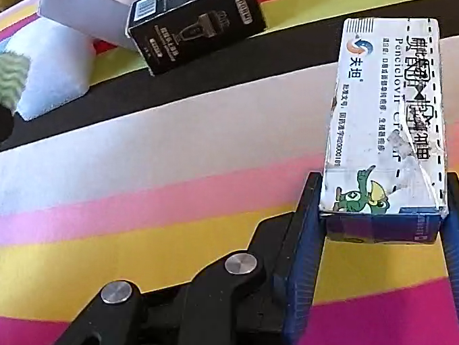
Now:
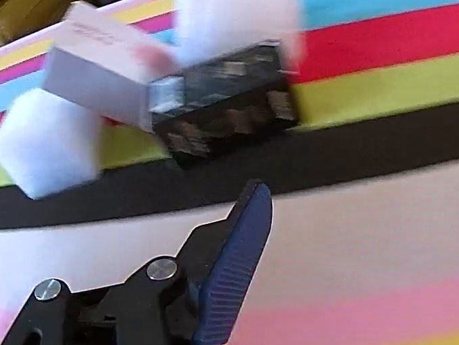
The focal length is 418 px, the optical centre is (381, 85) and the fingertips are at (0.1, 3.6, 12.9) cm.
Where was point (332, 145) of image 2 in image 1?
[288, 42]
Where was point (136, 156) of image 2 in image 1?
[119, 70]
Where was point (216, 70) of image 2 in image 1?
out of view
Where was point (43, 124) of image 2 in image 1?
[39, 47]
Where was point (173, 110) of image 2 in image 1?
[149, 17]
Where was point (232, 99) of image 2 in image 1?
[201, 2]
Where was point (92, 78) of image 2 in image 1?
[83, 1]
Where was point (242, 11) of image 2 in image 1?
out of view
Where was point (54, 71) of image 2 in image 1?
out of view
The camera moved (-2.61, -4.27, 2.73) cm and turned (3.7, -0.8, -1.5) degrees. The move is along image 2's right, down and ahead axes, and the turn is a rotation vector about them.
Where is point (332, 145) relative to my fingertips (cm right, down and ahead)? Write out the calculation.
Same point in image 1: (288, 42)
Lens distortion: small
With the camera's turn undone = (288, 42) rotated by (-3.7, 0.8, 1.5) degrees = (295, 67)
Parallax in y = 67 - 145 = -78 px
Pixels from centre = 67 - 85 = -18 px
Depth = (focal length · move down - pixels from centre · move ahead) / parallax = (418 · (-4.27) - (-18) · 2.73) / (-78) = (-1784.86 - (-49.14)) / (-78) = -1735.72 / (-78) = 22.3 cm
Right of the camera = (x - centre x) · depth / focal length = (332 - 381) · 22.3 / 418 = -2.6 cm
Down from the camera = (y - centre y) · depth / focal length = (145 - 85) · 22.3 / 418 = 3.2 cm
Offset = (right, down, depth) - fingertips = (-2.6, 3.2, 22.3) - (0.1, 3.6, 12.9) = (-2.7, -0.4, 9.4) cm
Between the fingers? no
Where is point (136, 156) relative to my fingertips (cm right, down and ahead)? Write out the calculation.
Same point in image 1: (119, 70)
Lens distortion: too large to triangulate
Estimated depth ≈ 22.7 cm
Right of the camera ≈ -15.5 cm
Down from the camera ≈ 4.4 cm
Offset = (right, down, depth) - fingertips = (-15.5, 4.4, 22.7) - (0.1, 3.6, 12.9) = (-15.6, 0.8, 9.8) cm
Between the fingers? no
